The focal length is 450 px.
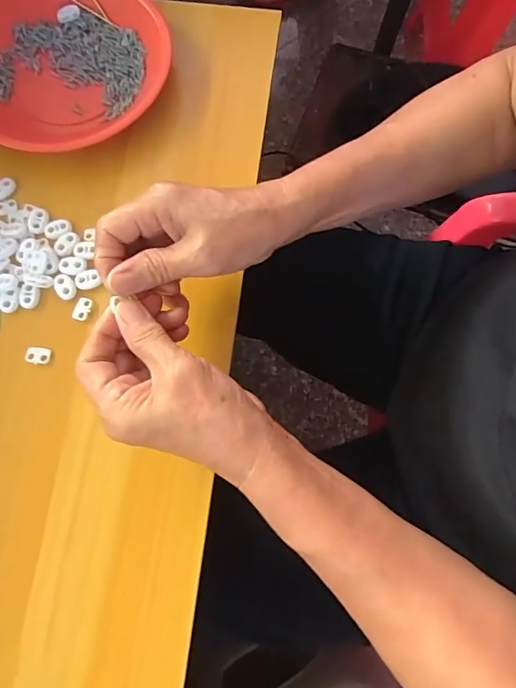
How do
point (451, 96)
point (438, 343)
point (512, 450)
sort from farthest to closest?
point (438, 343) > point (451, 96) > point (512, 450)

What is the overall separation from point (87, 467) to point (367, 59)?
0.645 m

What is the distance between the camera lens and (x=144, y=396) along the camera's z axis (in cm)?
25.8

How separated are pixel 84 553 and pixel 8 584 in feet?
0.168

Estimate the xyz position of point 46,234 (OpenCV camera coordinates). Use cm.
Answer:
(-17.8, -9.4, 36.3)

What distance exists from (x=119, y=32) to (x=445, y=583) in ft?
1.685

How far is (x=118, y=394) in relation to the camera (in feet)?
0.847

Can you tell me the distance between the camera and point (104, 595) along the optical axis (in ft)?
1.068

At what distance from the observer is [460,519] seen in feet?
1.160

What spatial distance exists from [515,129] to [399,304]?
177 mm

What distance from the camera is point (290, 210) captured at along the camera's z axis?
28.0cm

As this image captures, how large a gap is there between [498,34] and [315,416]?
83.5 cm

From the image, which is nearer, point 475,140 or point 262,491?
point 262,491

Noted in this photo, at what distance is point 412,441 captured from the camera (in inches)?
15.97

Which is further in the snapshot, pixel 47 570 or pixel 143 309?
pixel 47 570

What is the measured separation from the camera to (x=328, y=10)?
3.342ft

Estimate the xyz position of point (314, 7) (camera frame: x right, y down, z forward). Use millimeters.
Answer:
(137, -819, 1010)

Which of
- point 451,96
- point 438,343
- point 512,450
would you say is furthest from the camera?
point 438,343

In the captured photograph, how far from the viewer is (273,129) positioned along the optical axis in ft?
3.201

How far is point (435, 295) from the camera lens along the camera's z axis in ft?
1.436

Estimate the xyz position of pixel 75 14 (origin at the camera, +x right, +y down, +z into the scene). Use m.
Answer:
(-0.176, -0.320, 0.397)

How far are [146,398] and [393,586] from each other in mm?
169
